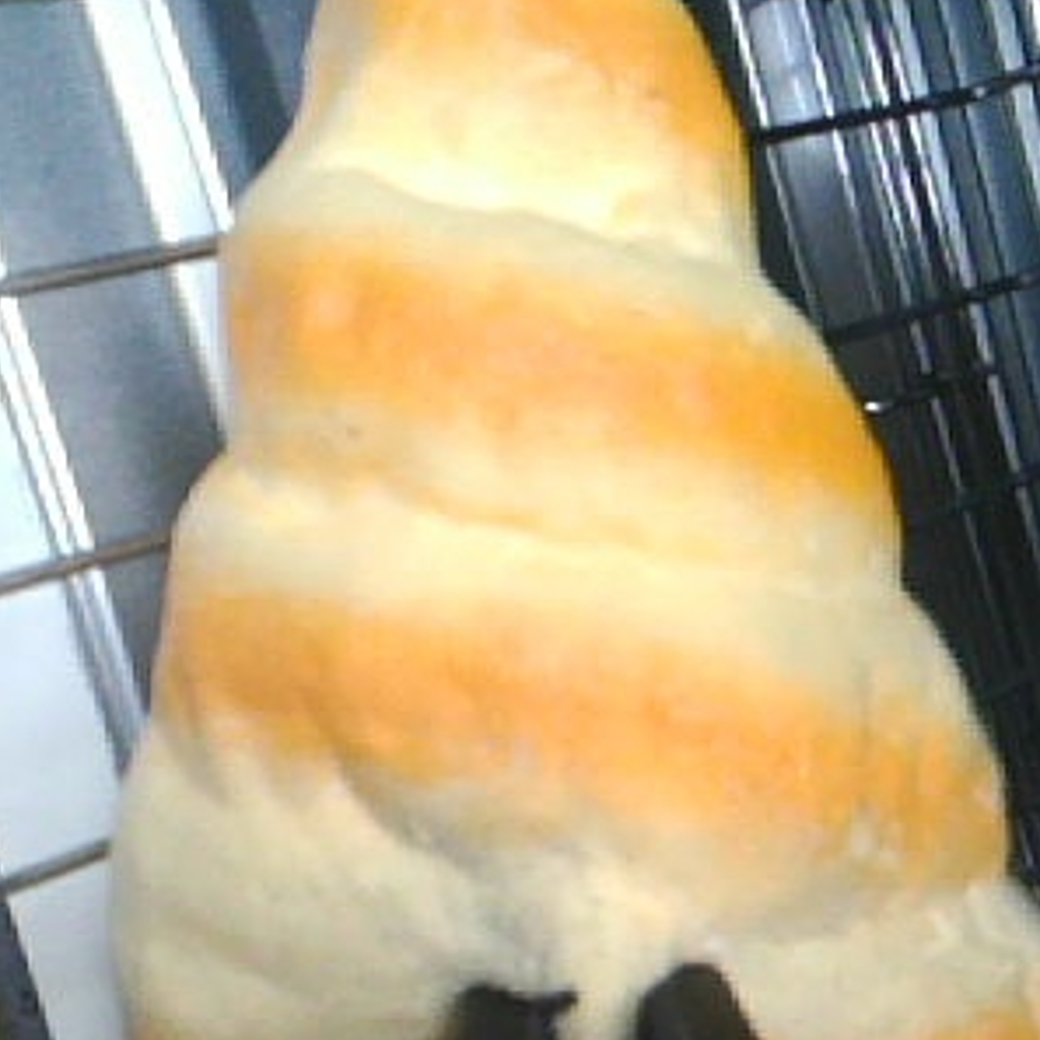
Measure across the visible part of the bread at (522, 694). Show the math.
Physical size ≈ 6.5 cm
Opposite edges: (112, 850), (901, 551)
Size in the image = sqrt((901 - 112)^2 + (850 - 551)^2) = 844 px
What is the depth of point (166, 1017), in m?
0.12
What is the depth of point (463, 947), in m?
0.11
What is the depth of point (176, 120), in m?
0.18
